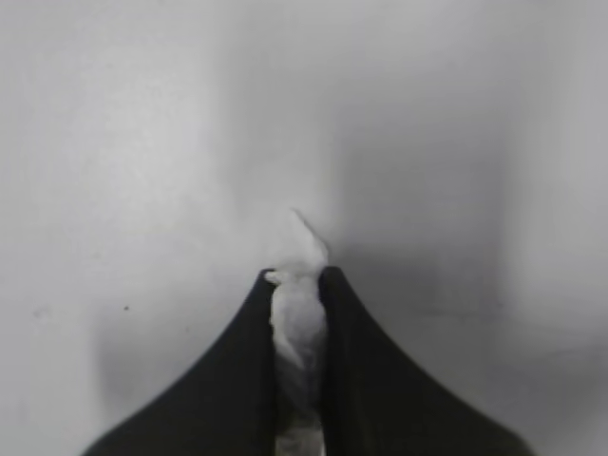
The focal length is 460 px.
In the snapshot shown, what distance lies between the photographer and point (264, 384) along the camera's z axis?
7.3 cm

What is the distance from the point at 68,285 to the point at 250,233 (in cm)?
5.6

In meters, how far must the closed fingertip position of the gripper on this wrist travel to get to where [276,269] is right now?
0.021

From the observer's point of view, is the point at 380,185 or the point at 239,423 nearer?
the point at 239,423

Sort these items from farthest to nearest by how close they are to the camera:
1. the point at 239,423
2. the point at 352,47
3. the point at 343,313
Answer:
the point at 352,47
the point at 343,313
the point at 239,423

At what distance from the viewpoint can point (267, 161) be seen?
13.4cm

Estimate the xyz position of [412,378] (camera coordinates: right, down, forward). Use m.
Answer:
(0.017, 0.026, 0.073)

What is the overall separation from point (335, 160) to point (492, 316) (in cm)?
7.0

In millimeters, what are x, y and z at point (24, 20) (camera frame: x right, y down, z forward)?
(-76, -52, 127)

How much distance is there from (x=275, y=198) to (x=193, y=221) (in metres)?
0.025

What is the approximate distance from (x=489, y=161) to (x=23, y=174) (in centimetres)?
13.4

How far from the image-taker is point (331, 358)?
3.55 inches

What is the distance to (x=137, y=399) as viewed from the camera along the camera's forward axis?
0.150 m

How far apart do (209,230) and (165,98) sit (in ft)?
0.131

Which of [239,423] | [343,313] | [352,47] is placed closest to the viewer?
[239,423]

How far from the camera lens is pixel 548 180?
137 mm

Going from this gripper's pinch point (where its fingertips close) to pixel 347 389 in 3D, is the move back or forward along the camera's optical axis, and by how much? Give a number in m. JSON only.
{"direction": "back", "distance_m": 0.050}

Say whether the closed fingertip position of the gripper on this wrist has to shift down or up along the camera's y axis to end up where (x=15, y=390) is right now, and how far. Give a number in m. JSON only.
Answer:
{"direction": "down", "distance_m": 0.030}

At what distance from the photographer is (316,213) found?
0.451 feet

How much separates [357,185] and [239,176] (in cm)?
3.4

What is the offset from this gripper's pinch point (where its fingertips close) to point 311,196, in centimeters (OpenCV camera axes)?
(0.3, -3.0, 1.5)

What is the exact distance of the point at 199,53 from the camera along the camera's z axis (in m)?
0.132

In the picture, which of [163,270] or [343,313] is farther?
[163,270]

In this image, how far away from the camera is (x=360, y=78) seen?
13.0cm

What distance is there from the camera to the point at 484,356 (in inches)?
5.89

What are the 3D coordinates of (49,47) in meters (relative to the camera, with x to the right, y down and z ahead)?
(-0.070, -0.045, 0.129)

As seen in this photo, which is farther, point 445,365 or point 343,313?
point 445,365
